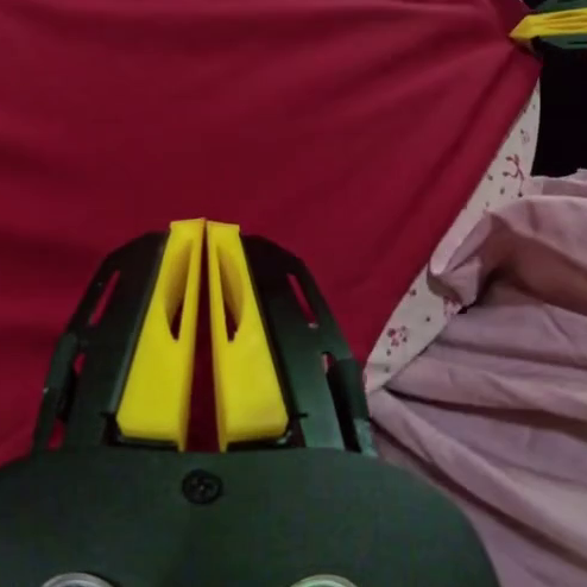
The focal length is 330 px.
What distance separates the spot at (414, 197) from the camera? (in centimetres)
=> Approx. 19.0 cm.
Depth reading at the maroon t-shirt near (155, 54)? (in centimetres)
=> Approx. 13.9 cm.
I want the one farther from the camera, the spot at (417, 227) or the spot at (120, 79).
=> The spot at (417, 227).
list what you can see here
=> Two black grippers with yellow fingers, a red cloth, a dusty pink cloth and some white floral fabric.
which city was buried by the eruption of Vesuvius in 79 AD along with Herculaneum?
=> Pompeii
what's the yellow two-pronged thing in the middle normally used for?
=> gripping and picking things up
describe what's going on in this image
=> A black gripper with yellow fingers is over a large red cloth, with a crumpled dusty pink cloth and a bit of floral fabric to the right, and another yellow-tipped gripper holding the red cloth at the top right.
